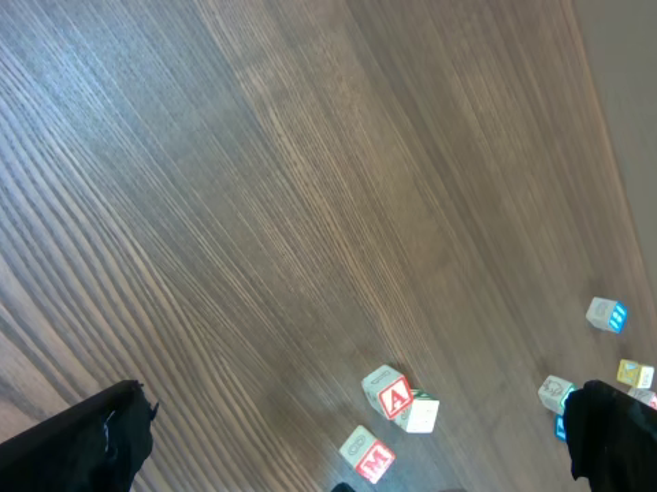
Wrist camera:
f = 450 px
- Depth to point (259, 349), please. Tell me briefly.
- Point (259, 349) has a depth from the camera of 35.1 cm.
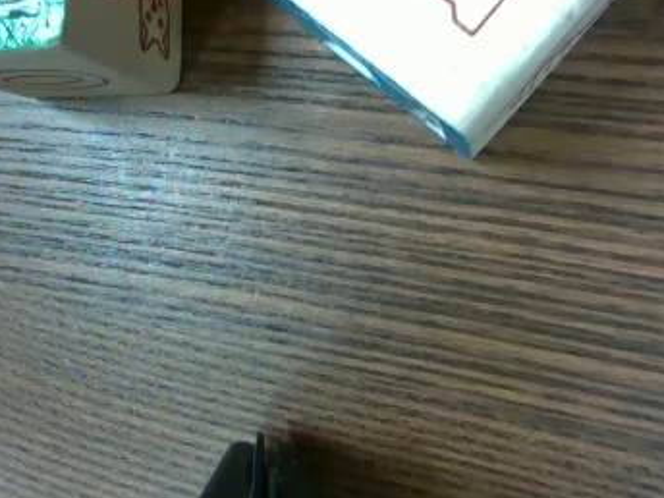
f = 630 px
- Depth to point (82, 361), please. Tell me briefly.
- Point (82, 361) has a depth from the camera of 10.4 cm.
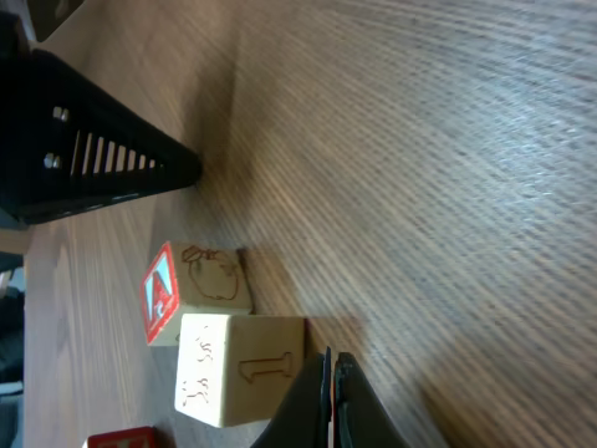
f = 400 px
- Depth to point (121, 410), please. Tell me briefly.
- Point (121, 410) has a depth from the camera of 24.7 cm.
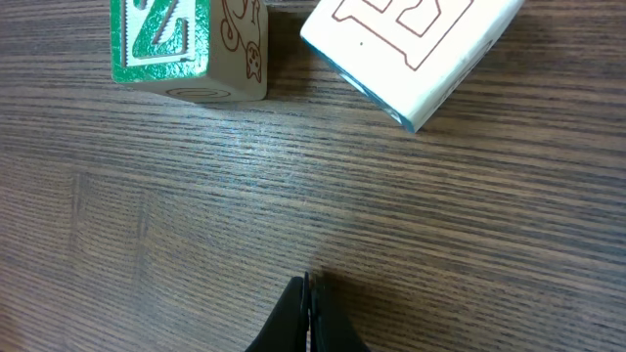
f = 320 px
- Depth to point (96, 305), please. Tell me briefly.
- Point (96, 305) has a depth from the camera of 12.8 cm.
